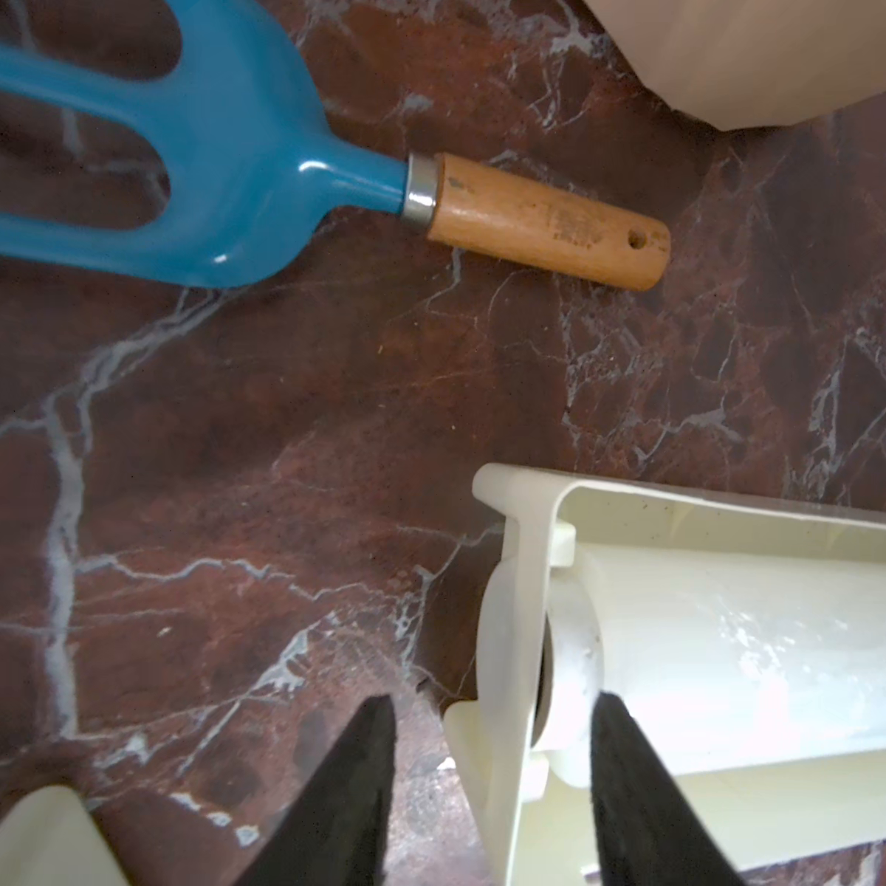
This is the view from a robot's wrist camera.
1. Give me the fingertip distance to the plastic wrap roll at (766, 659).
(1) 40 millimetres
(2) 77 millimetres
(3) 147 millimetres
2
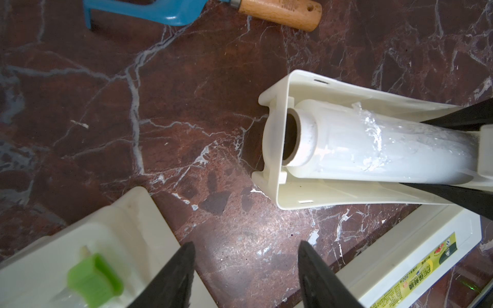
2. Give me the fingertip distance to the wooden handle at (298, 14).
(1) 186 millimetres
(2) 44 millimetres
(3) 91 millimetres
1
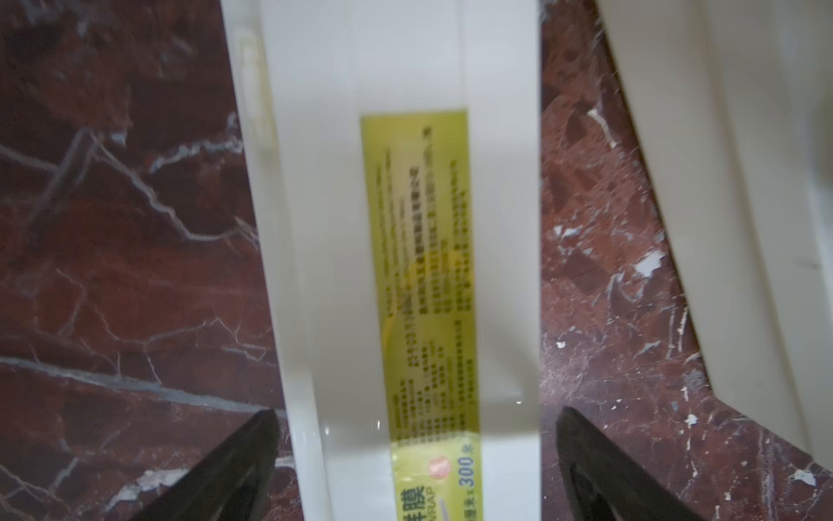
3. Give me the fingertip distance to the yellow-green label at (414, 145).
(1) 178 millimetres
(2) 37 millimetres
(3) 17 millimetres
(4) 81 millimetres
4
